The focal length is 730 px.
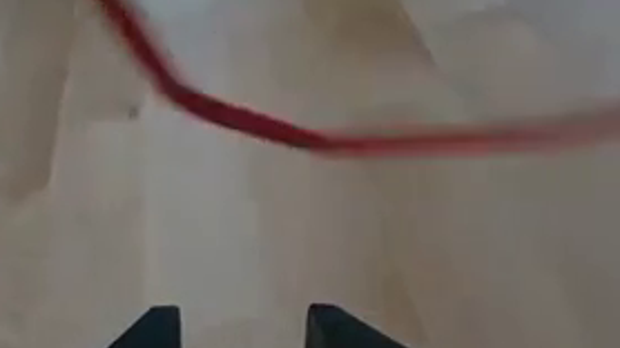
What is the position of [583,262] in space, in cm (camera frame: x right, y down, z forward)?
(8.0, 2.7, 23.5)

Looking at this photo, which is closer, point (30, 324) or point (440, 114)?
point (30, 324)

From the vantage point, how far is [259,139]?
30.3cm

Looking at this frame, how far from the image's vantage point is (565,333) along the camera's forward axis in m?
0.217

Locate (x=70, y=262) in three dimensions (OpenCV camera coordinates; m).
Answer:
(-0.091, 0.033, 0.263)

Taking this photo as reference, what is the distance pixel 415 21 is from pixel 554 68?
2.71 inches

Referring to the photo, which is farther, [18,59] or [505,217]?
[18,59]

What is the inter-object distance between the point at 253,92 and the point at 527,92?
4.38 inches

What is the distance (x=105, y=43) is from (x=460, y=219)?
22.2 cm

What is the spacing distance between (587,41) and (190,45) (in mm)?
177

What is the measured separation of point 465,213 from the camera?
0.842 feet

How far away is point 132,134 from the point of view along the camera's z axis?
317 millimetres

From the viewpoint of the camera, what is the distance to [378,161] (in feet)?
0.925

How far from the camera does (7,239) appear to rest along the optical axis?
0.277 m

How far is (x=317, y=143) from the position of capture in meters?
0.295

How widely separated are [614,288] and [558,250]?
0.064ft

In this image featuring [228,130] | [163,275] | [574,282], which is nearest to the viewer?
[574,282]

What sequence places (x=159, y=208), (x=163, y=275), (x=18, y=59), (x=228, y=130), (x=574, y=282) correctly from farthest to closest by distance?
(x=18, y=59)
(x=228, y=130)
(x=159, y=208)
(x=163, y=275)
(x=574, y=282)

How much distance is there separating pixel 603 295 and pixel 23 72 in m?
0.295

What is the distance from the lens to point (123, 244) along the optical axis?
0.266 metres

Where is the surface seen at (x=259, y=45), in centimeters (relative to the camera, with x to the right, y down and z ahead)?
(-2.6, -6.2, 35.6)

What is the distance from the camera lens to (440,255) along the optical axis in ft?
0.801
